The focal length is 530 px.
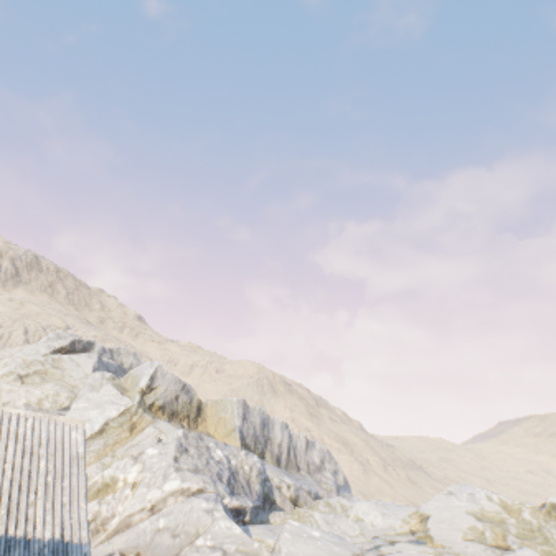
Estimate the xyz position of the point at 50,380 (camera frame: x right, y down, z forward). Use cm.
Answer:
(-1823, 820, 3949)

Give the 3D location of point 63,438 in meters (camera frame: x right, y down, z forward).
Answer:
(-5.31, 3.96, 12.25)

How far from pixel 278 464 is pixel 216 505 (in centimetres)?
1676

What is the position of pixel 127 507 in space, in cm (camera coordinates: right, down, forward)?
(-665, 1002, 2214)

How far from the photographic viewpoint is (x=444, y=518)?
22853 millimetres

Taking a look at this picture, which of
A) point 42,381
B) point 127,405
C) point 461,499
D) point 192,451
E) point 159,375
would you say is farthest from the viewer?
point 42,381

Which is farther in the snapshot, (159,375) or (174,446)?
(159,375)

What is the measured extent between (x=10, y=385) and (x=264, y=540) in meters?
25.4

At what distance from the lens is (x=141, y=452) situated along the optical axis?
85.9 feet

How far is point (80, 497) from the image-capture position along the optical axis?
36.9 ft

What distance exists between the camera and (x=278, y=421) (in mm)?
39709

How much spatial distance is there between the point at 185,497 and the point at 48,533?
13.7 m

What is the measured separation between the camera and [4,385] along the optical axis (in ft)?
123

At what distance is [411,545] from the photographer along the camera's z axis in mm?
21005

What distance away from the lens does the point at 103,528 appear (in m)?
22.4

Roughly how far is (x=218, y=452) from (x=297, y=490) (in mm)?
6409

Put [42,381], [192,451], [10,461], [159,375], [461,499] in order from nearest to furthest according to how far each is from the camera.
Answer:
1. [10,461]
2. [461,499]
3. [192,451]
4. [159,375]
5. [42,381]

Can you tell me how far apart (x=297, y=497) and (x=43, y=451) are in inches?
912

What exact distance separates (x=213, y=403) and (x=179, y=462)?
12519 millimetres

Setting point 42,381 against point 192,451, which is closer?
point 192,451

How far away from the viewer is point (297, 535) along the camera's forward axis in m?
18.2

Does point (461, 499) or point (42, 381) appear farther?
point (42, 381)

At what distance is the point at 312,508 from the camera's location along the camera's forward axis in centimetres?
3043
